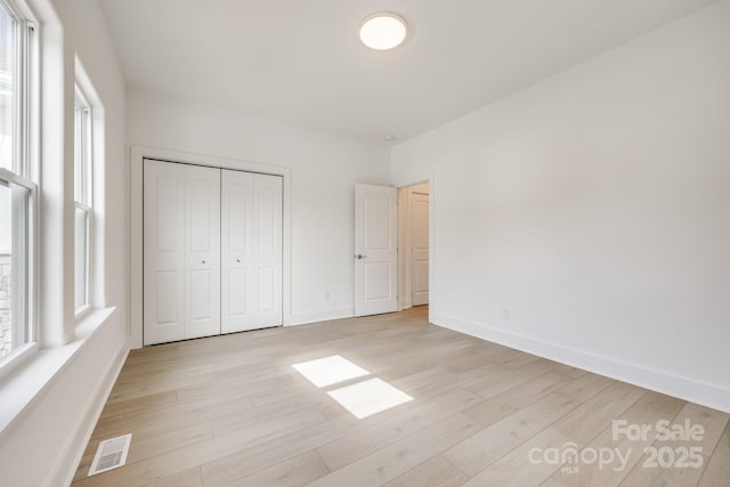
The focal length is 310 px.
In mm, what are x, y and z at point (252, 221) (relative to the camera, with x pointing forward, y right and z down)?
(3830, -1406, -271)

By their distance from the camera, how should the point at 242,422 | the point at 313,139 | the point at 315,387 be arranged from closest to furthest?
the point at 242,422 < the point at 315,387 < the point at 313,139

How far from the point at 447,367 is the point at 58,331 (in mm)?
2583

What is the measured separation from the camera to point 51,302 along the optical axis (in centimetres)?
141

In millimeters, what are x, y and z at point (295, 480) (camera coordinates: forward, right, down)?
(1405, -317, 1089)

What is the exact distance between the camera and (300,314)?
413cm

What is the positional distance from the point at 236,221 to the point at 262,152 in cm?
94

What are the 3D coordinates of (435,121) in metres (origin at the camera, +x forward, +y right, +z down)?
(3.99, 0.91, -1.59)

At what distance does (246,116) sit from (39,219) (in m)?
2.80

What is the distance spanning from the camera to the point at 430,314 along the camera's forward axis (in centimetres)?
426

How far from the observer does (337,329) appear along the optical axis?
3.89 meters

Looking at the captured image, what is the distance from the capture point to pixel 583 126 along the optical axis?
2680mm

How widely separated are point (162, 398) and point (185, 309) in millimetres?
1470

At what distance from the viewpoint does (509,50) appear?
2.54 metres

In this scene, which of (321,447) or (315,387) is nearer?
(321,447)

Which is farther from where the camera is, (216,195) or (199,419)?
(216,195)

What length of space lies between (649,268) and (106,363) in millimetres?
4120

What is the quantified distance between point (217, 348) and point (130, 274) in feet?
3.83

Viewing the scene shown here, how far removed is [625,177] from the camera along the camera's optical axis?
8.00ft

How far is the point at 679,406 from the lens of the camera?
2.05 m

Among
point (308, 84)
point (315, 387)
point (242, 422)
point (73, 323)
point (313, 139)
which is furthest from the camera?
point (313, 139)

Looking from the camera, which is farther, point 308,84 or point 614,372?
point 308,84

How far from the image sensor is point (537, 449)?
162cm
